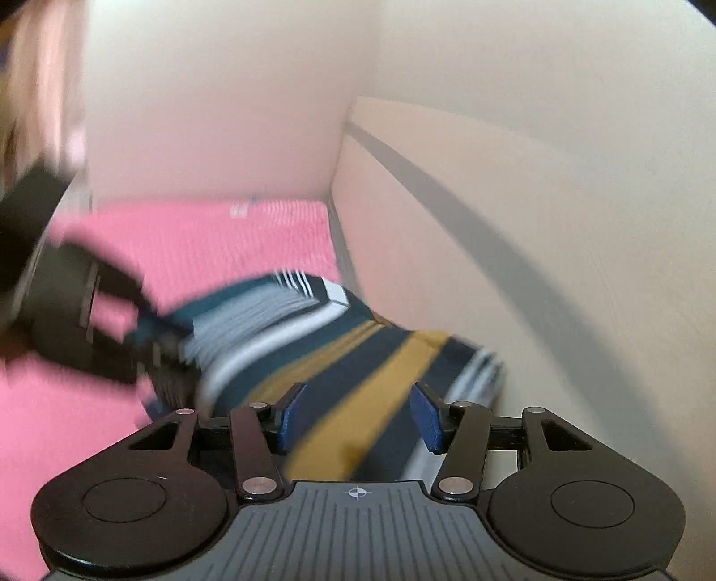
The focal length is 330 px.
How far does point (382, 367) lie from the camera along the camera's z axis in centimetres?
27.7

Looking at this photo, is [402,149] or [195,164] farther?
[195,164]

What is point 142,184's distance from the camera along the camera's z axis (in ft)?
4.15

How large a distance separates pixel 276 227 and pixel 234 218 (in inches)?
7.48

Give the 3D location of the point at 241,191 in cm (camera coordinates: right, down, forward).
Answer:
(-55.3, -54.8, 142.1)

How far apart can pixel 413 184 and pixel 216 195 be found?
1201mm

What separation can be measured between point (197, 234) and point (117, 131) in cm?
80.1

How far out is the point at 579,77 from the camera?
0.627ft

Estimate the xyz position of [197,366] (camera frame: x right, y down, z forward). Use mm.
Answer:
(-127, 45, 237)

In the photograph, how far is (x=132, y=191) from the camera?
126.9 cm

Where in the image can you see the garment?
[348,352]

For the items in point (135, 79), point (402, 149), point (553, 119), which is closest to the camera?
point (553, 119)

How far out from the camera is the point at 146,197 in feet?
4.30

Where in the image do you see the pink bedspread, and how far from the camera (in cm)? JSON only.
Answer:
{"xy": [202, 242], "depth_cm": 98.1}

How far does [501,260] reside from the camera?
30.6cm

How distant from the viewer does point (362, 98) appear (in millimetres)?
1049

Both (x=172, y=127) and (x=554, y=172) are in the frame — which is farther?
(x=172, y=127)

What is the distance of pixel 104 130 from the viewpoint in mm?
1042

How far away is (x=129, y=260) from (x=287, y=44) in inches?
41.04
